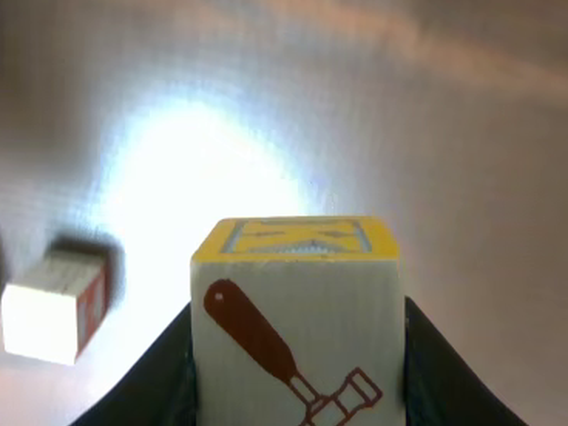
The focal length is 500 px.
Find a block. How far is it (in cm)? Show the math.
Location: (295, 278)
Opposite edges: (192, 329), (403, 326)
Apparent size = sqrt((403 - 192)**2 + (329 - 326)**2) = 211 px
Actual size ~ 3.0 cm
Distance = focal length * actual size / apparent size = 500 * 3.0 / 211 = 7.1 cm
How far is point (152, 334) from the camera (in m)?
0.237
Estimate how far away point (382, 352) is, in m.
0.071
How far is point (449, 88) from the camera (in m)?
0.185
